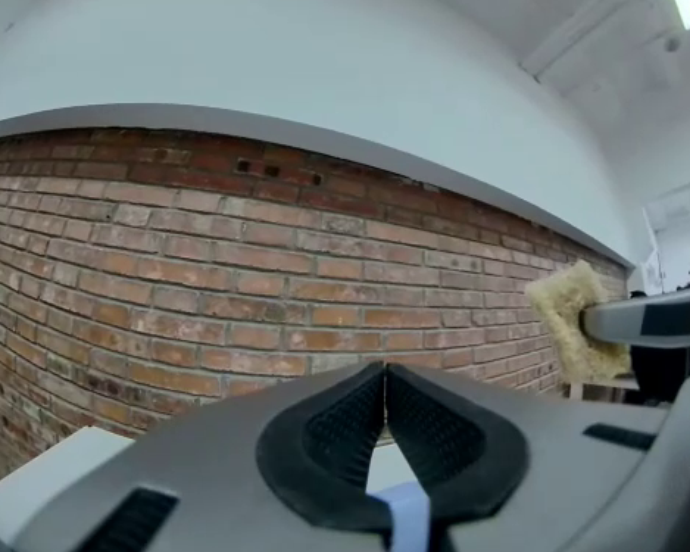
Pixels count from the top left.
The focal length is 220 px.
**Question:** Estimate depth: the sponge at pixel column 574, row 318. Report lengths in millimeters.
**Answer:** 103

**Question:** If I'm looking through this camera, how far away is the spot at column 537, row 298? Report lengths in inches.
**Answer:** 4.8

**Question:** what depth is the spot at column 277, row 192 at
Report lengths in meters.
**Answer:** 0.544

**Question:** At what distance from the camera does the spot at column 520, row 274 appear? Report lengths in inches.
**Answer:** 28.5

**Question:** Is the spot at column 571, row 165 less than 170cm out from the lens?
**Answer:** yes

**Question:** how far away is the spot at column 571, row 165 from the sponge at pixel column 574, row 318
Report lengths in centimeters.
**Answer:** 154.5

